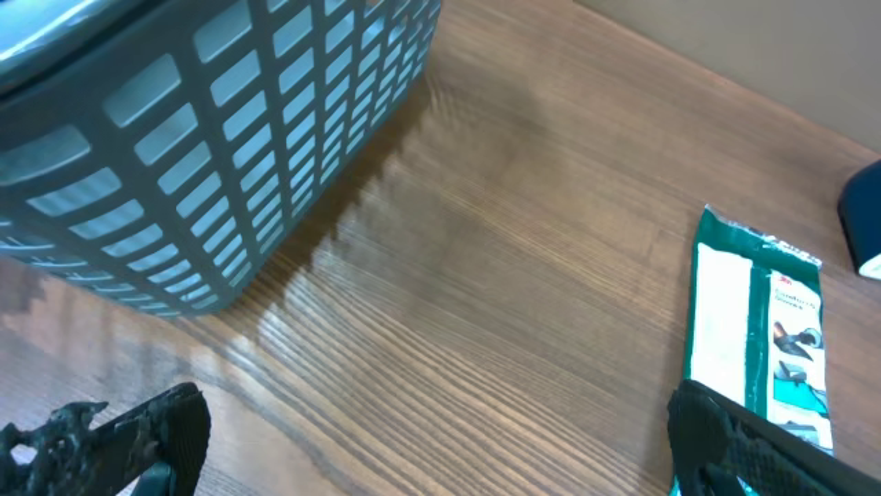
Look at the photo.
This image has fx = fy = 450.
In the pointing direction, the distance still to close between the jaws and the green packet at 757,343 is 244 millimetres.
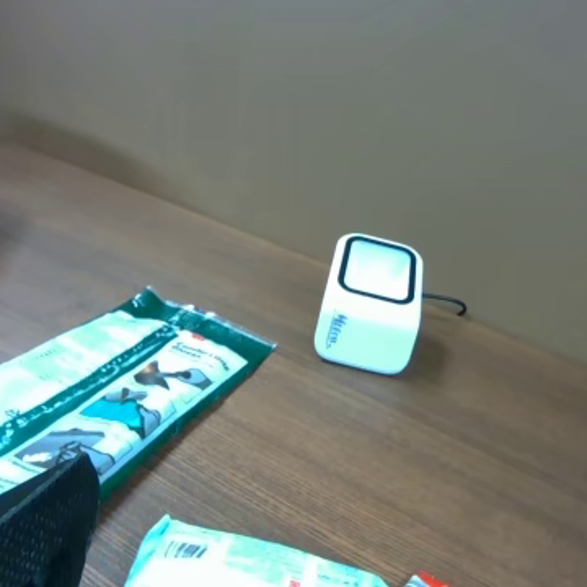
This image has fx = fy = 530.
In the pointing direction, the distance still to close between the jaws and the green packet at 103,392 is 219 millimetres.
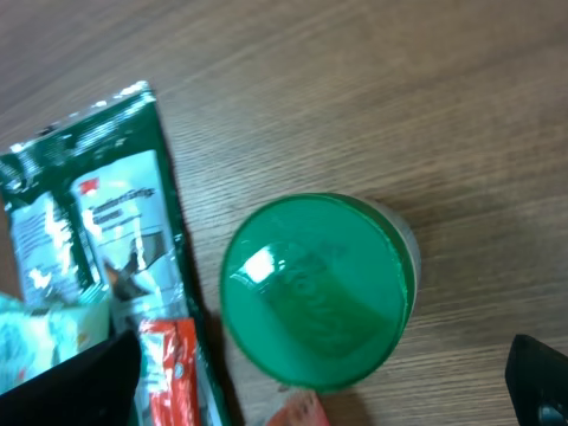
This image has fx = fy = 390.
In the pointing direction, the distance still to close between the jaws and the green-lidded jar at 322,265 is 32 millimetres.
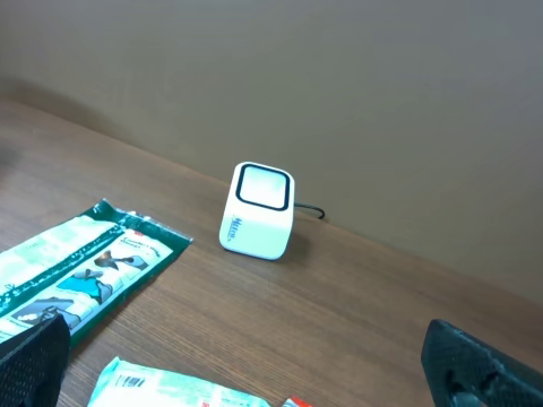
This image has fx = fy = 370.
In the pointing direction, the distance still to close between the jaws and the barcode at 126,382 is 108 millimetres.
